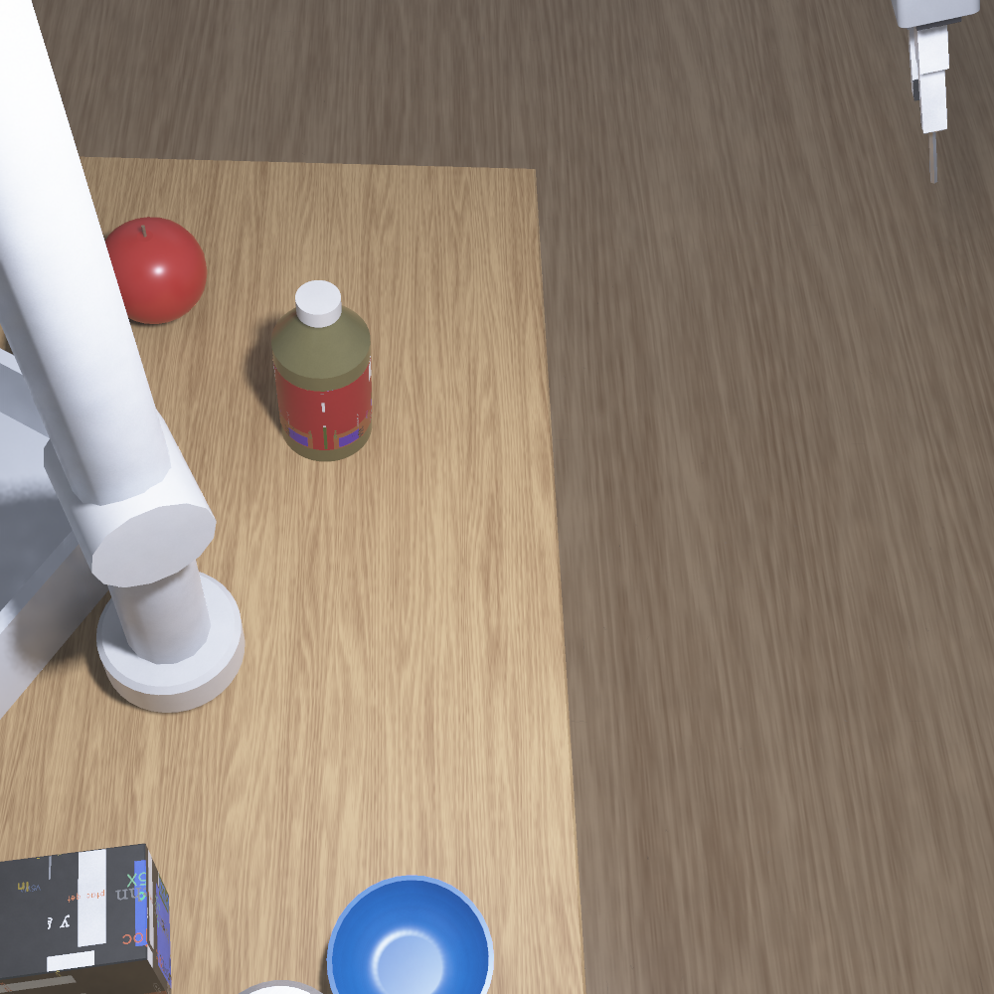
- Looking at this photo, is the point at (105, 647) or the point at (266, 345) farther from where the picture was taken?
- Looks like the point at (266, 345).
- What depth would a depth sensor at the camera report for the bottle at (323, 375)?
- It's about 928 mm away.
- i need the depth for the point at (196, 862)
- The depth is 845 mm.
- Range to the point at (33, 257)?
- Estimated at 559 mm.
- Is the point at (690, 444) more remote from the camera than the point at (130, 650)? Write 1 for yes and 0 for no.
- 1
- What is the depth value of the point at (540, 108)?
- Around 2113 mm.
